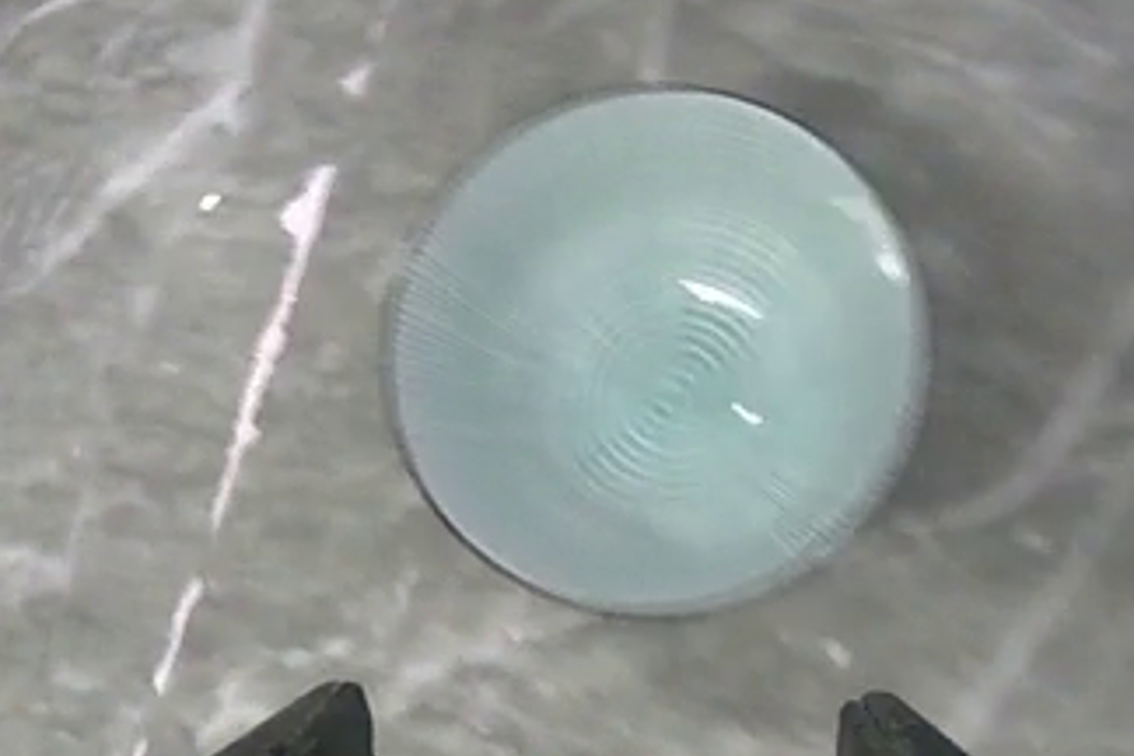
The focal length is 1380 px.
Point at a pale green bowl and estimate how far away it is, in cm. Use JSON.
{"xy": [656, 313], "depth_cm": 32.9}
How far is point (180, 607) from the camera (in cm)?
35.2
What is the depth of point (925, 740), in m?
0.120
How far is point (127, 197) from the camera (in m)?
0.365
